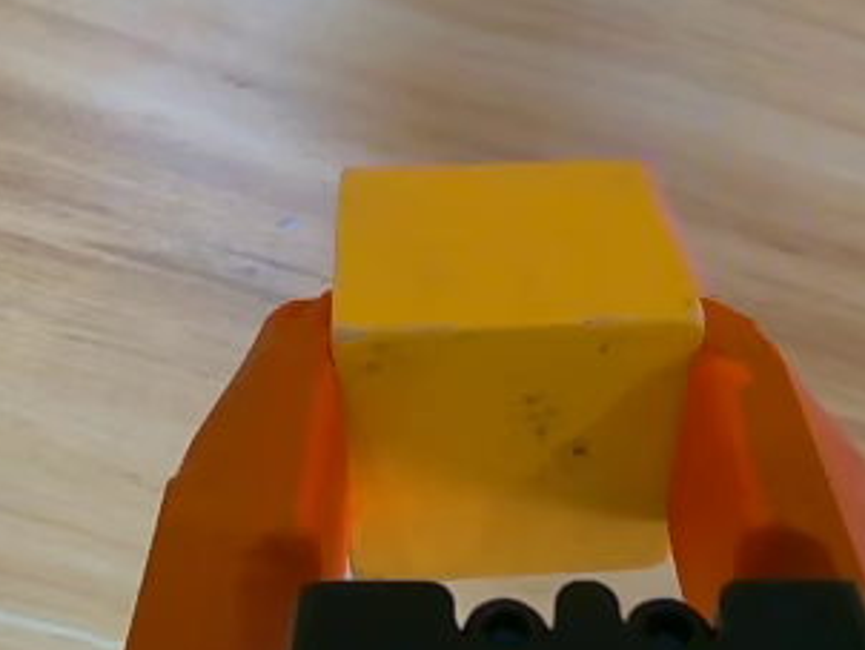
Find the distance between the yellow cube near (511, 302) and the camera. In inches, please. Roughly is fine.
5 inches.
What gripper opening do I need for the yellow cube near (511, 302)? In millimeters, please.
40 millimeters.
